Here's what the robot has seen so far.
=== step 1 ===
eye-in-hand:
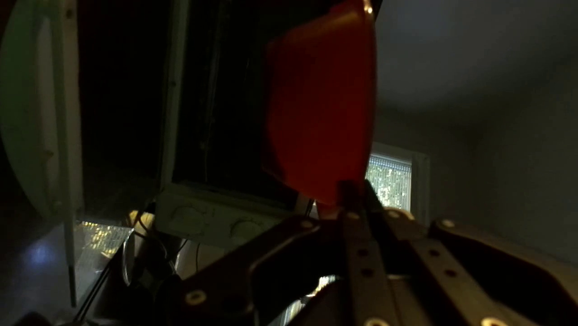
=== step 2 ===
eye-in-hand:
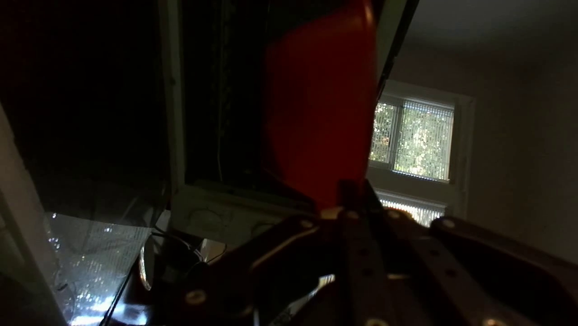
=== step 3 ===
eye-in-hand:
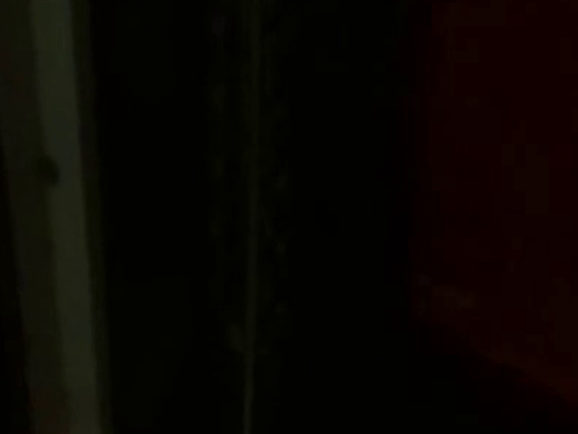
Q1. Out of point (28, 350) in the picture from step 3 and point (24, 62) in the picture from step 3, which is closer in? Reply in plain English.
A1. Point (24, 62) in the picture from step 3 is closer.

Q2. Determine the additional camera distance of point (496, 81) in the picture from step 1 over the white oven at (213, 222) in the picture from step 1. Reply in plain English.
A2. Something like 1.640 m.

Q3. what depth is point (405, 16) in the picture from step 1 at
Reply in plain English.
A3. Estimated at 1.730 m.

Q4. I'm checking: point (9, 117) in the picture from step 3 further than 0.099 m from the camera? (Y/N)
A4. Y

